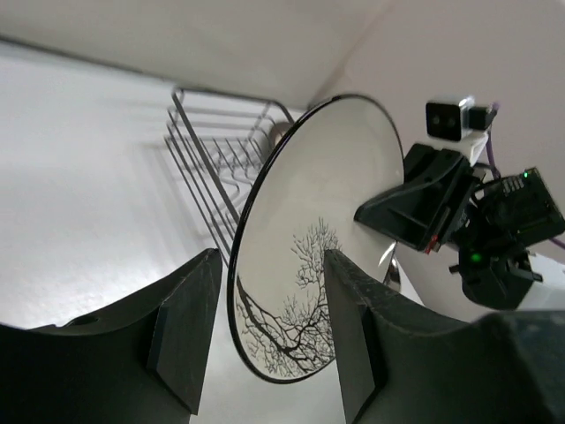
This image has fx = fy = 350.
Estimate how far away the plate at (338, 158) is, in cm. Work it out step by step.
Real size ≈ 19.6 cm
Opposite edges: (271, 381), (361, 95)
Size in pixels = √((361 - 271)² + (381 - 95)²) = 300 px
Distance = focal length × real size / size in pixels = 350 × 19.6 / 300 = 22.9 cm
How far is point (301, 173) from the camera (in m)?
0.212
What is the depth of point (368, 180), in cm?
28.1
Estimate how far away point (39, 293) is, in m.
0.357
